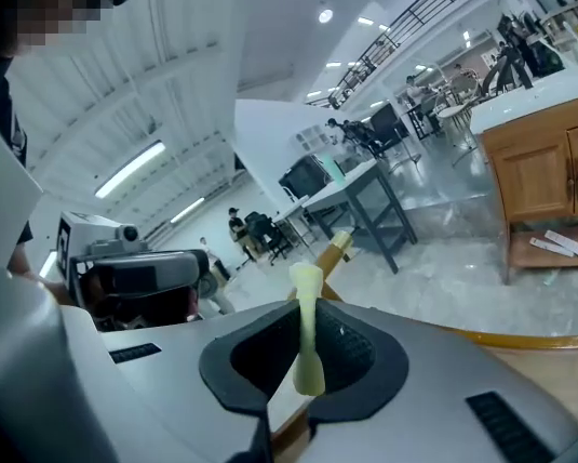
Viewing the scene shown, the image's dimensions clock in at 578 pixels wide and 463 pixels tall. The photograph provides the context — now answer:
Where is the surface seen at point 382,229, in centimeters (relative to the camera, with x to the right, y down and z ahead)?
(82.6, -0.7, 129.8)

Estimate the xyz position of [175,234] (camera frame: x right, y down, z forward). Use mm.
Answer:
(-3191, 106, 4186)

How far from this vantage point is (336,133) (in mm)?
3795

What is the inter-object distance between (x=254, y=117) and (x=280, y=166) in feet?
4.162

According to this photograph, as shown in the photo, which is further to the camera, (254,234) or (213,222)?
(213,222)

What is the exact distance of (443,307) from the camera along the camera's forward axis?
593mm

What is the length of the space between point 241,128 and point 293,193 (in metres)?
1.680

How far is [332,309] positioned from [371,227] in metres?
1.027

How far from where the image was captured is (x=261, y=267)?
3738 millimetres

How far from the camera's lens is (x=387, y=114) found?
1800 mm

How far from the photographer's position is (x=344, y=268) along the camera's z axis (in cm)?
159.0

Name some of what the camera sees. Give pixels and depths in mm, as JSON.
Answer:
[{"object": "pale yellow cloth", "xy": [307, 364], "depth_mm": 96}]

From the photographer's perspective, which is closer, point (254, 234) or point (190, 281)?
point (190, 281)

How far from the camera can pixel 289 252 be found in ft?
10.761

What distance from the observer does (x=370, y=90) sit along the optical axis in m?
4.190

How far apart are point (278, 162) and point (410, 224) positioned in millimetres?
2687

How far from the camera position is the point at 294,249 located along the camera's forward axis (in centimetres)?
325.8

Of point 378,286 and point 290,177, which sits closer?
point 378,286
